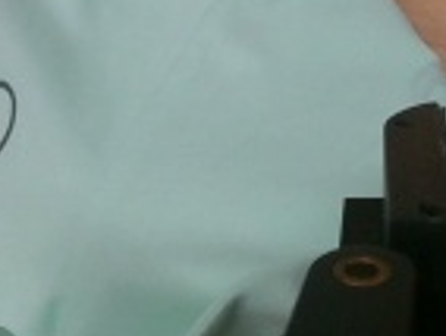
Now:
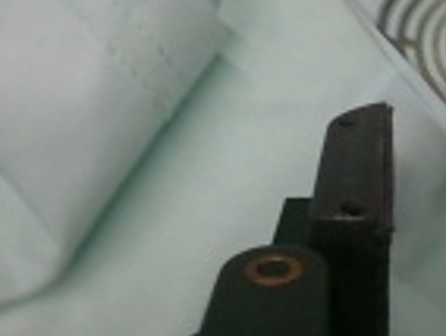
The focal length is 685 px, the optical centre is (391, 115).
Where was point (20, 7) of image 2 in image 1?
out of view
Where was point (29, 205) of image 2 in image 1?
out of view
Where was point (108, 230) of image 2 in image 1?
out of view
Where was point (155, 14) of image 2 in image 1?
out of view
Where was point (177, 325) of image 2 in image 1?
out of view
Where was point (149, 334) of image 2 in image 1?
out of view
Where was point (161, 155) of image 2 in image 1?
out of view
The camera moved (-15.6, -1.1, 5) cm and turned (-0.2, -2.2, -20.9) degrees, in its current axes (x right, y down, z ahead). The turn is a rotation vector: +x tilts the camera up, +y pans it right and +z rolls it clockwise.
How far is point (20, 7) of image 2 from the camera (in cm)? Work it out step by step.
Same point in image 1: out of view, so can't triangulate
Depth by eye ≈ 11.0 cm
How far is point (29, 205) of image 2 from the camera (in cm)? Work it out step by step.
Same point in image 1: out of view, so can't triangulate
Depth by eye ≈ 9.5 cm
